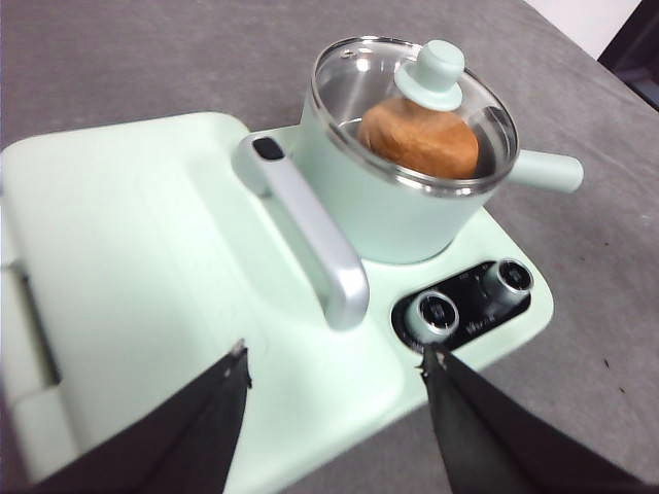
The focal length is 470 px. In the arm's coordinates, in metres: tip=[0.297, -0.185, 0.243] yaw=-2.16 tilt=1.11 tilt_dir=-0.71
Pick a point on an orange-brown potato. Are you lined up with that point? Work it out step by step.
Orange-brown potato: pixel (421, 137)
Spot straight below the gripper: below the image
Error right in the image ~ 0.076 m
Error up in the image ~ 0.218 m
Image right, in the arm's axes = (cos(yaw), sin(yaw)) = (cos(-2.16), sin(-2.16)) = (-0.556, -0.831)
Image up, in the arm's axes = (-sin(yaw), cos(yaw)) = (0.831, -0.556)
Move = error right * image right + error up * image up = 0.076 * (-0.556, -0.831) + 0.218 * (0.831, -0.556) = (0.139, -0.184) m
Goal = tip + move = (0.297, -0.185) + (0.139, -0.184) = (0.436, -0.369) m
Distance to move = sqrt(0.139**2 + (-0.184)**2) = 0.231 m
Lined up (within 0.02 m)? 0.231 >= 0.02, so no
